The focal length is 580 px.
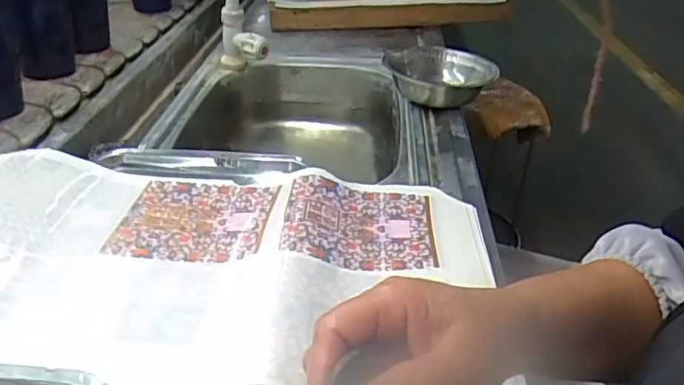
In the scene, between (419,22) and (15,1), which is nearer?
(15,1)

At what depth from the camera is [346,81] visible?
1.008 metres

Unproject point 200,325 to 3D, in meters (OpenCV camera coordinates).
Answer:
(-0.109, 0.103, 0.450)

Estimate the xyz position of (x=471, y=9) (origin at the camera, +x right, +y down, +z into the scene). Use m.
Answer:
(0.273, -0.387, 1.233)

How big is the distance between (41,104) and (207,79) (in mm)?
259

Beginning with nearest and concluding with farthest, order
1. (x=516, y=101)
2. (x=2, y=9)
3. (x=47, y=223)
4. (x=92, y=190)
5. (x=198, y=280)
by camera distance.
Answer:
(x=198, y=280) < (x=47, y=223) < (x=92, y=190) < (x=2, y=9) < (x=516, y=101)

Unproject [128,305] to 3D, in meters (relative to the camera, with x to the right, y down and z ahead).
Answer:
(-0.172, 0.091, 0.469)

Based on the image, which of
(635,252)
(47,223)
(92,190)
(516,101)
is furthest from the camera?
(516,101)

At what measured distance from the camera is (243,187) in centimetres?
62.6

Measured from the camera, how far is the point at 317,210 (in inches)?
22.08

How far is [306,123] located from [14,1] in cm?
44.9

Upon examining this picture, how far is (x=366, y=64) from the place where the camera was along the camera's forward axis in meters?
1.010

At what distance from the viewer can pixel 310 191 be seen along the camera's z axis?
584 millimetres

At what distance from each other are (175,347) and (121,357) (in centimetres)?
3.9

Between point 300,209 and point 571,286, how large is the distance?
28.5 centimetres

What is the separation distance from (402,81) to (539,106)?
825 mm

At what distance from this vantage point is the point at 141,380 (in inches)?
16.06

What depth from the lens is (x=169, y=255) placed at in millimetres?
524

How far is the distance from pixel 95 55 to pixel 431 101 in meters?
0.540

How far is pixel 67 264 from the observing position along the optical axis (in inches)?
20.30

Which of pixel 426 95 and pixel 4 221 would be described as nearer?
pixel 4 221

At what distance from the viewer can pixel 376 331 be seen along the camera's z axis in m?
0.265

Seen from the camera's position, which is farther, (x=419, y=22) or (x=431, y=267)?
(x=419, y=22)
